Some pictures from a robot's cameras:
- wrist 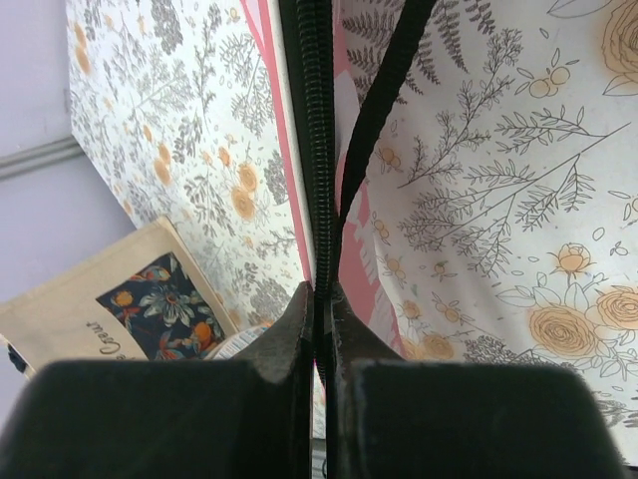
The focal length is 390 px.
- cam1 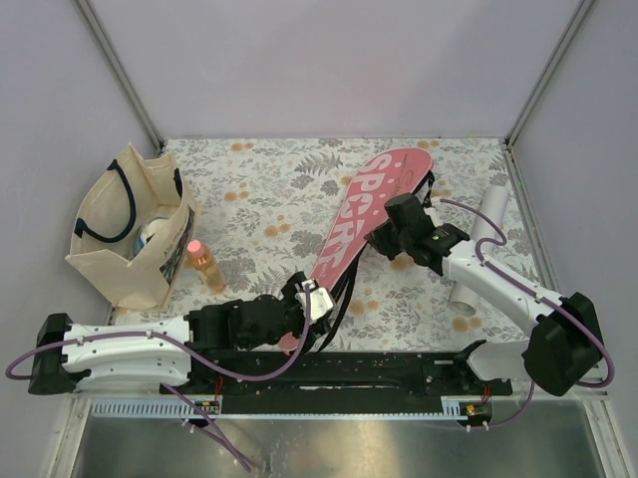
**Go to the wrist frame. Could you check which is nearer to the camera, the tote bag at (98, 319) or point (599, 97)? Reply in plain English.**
Depth-wise, of the tote bag at (98, 319) and point (599, 97), the nearer is point (599, 97).

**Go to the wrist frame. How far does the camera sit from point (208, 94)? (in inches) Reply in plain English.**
Seen from the camera, point (208, 94) lies at a depth of 15in.

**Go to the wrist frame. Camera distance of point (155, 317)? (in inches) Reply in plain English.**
The picture puts point (155, 317) at a depth of 21in.

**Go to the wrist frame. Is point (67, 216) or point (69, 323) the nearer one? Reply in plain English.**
Between point (69, 323) and point (67, 216), the nearer to the camera turns out to be point (69, 323).

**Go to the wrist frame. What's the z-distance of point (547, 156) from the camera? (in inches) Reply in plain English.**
The z-distance from the camera to point (547, 156) is 8in.

